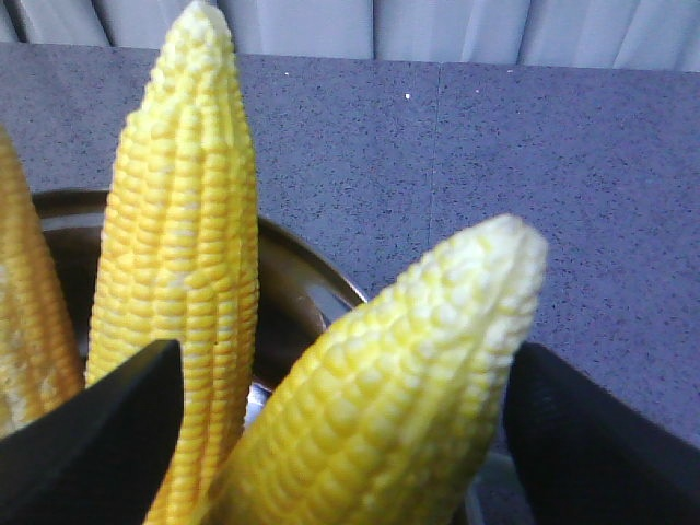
What distance is the corn at pixel 178,257 from the robot's fingertips (mm)?
Answer: 60 millimetres.
